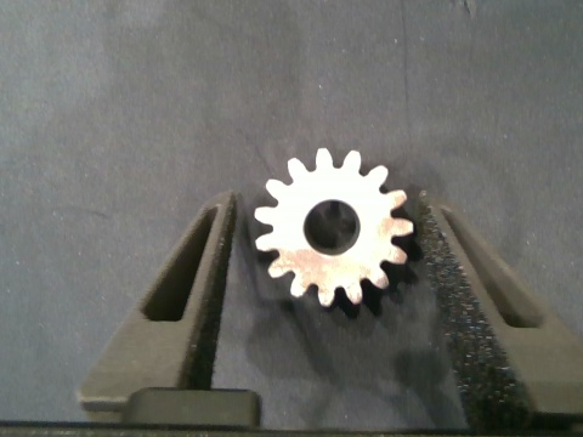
(1) how far away is the spot at pixel column 39, row 413 from the camera in this shot
A. 269 millimeters
B. 143 millimeters
Solution: B
(2) is the camera less than 70 millimeters away from the spot at pixel column 171, row 187
A. No
B. Yes
Solution: A
(3) Estimate how far from the lens the spot at pixel column 244, row 80 is.
A. 66 millimeters
B. 132 millimeters
Solution: B
(4) What's the distance between the spot at pixel column 244, row 80 and the spot at pixel column 235, row 399?
A. 103 millimeters
B. 57 millimeters
C. 31 millimeters
Solution: A
(5) Need the closer of the spot at pixel column 62, row 393 and the spot at pixel column 235, row 399 to the camera.
A. the spot at pixel column 235, row 399
B. the spot at pixel column 62, row 393
Solution: A
(6) Tell me if the spot at pixel column 431, row 389 is beyond 200 millimeters from the camera.
A. No
B. Yes
Solution: A
(7) Please report the distance between the lens and the spot at pixel column 459, row 63.
A. 239 millimeters
B. 126 millimeters
Solution: B
